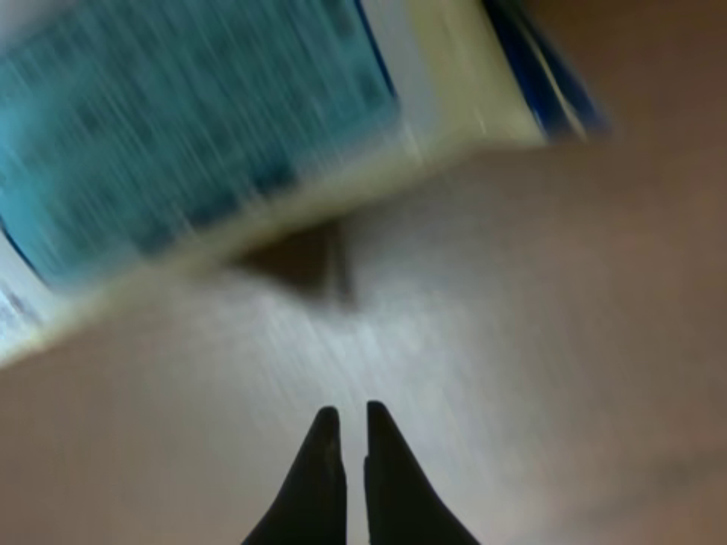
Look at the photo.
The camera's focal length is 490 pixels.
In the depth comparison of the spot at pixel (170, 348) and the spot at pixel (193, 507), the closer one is the spot at pixel (170, 348).
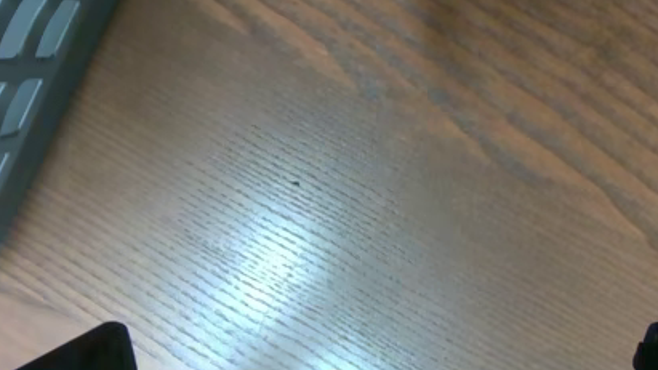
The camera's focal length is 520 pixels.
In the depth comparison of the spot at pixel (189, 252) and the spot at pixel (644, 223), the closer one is the spot at pixel (644, 223).
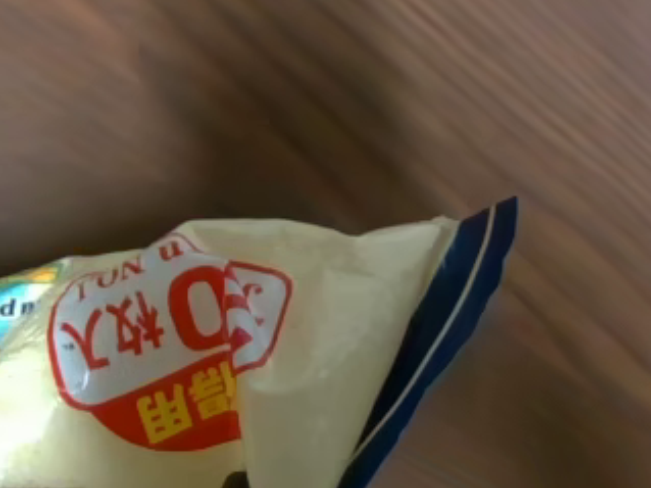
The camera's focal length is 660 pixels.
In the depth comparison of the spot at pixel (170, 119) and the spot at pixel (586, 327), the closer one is the spot at pixel (170, 119).
